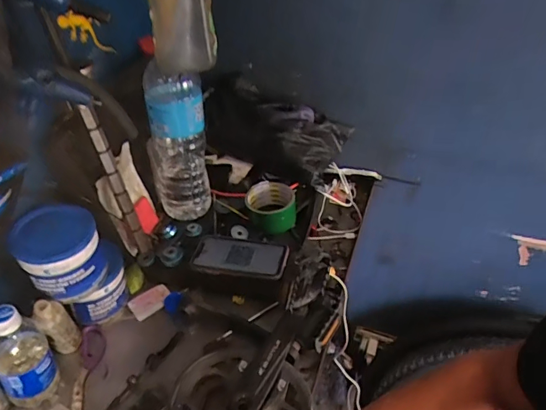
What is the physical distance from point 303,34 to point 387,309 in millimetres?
809

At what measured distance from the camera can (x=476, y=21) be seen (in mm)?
432

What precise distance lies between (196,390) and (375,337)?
85.2 cm

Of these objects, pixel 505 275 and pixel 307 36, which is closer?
pixel 307 36

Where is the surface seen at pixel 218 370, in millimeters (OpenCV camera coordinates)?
(-73, 220, 585)

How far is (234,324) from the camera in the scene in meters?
0.655

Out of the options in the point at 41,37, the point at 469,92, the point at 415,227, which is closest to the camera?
the point at 41,37

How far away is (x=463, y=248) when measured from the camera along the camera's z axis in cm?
102.0

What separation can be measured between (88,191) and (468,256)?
83.6 centimetres

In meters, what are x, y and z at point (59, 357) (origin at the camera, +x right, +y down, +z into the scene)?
(-0.307, 0.219, 0.635)

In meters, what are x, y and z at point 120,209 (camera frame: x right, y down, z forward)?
(-0.230, 0.006, 0.668)

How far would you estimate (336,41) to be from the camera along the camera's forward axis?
668 mm

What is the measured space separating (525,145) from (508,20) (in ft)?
1.387

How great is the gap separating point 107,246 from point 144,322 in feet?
0.441

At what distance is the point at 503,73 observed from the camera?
633 millimetres

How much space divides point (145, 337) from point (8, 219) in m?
0.266

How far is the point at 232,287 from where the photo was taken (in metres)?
0.715

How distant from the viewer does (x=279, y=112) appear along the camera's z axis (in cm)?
83.5

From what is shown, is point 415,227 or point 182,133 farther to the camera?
point 415,227

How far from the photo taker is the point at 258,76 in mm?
966

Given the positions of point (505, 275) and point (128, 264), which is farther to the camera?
point (505, 275)

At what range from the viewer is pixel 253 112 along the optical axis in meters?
0.828

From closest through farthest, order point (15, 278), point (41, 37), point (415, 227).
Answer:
point (41, 37) < point (15, 278) < point (415, 227)
